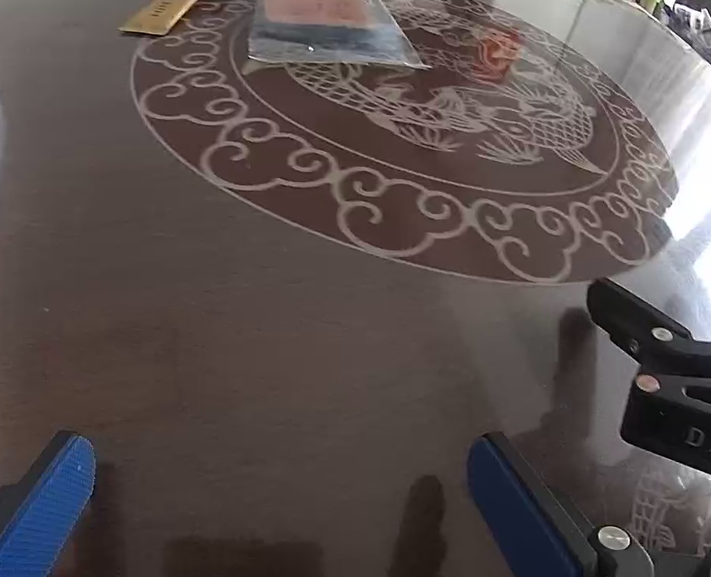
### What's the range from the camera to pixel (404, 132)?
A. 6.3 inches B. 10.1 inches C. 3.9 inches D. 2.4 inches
B

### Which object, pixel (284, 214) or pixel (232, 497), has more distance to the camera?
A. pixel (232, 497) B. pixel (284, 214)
B

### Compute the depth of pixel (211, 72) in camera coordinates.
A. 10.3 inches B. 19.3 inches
A

